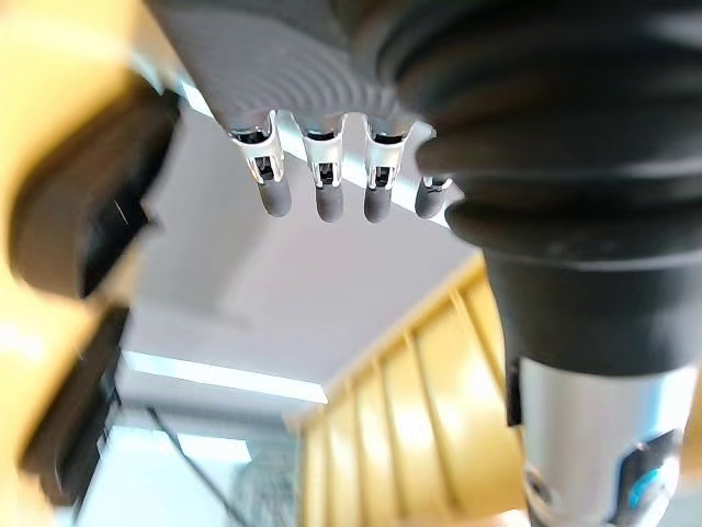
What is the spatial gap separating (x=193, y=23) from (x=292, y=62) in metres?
0.02

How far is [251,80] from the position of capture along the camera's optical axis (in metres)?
0.08

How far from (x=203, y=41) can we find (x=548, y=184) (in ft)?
0.23

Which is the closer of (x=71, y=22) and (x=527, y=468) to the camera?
(x=527, y=468)

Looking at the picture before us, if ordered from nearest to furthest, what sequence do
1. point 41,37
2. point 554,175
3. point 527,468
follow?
1. point 554,175
2. point 527,468
3. point 41,37

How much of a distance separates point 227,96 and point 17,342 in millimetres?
351

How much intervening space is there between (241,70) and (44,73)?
0.21 metres

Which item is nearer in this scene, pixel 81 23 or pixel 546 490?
pixel 546 490

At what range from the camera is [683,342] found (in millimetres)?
57

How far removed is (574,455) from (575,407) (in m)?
0.01

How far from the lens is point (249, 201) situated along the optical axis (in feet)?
2.23

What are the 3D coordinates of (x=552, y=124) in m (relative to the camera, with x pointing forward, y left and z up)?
(0.049, -0.028, 0.022)

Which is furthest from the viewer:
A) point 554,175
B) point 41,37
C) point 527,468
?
point 41,37

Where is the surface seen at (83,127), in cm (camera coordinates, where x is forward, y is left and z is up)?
(25.4, 21.5, 11.5)

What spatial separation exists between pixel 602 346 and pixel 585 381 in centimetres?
1.2

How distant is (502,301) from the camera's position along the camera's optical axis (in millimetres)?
75

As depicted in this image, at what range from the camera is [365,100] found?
80mm

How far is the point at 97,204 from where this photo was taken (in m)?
0.26

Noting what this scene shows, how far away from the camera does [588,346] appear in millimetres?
62

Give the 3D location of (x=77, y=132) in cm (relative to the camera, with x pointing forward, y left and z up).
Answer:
(24.8, 21.5, 10.9)

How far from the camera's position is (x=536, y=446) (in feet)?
0.23

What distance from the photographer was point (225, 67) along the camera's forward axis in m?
0.07

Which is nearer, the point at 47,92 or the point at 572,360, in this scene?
the point at 572,360
